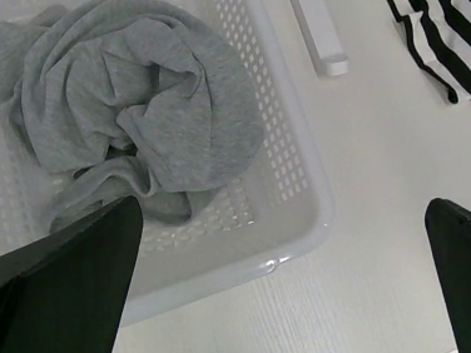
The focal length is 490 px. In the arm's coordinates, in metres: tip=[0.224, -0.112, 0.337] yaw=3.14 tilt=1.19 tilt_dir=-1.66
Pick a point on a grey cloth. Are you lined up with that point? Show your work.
Grey cloth: at (125, 94)
Spot straight below the gripper: (224, 262)
Error right in the picture ≈ -0.087 m
Error up in the picture ≈ 0.134 m
Picture right, in the arm's axes = (cos(yaw), sin(yaw)) = (cos(3.14), sin(3.14)) = (-1.000, 0.002)
Picture up, in the arm's axes = (-sin(yaw), cos(yaw)) = (-0.002, -1.000)
Move = error right × picture right + error up × picture up = -0.087 × (-1.000, 0.002) + 0.134 × (-0.002, -1.000) = (0.087, -0.134) m
Target = tip + move = (0.224, -0.112) + (0.087, -0.134) = (0.311, -0.246) m
Length of the move = √(0.087² + (-0.134)²) = 0.160 m
Lined up (within 0.02 m)? 0.160 ≥ 0.02, so no
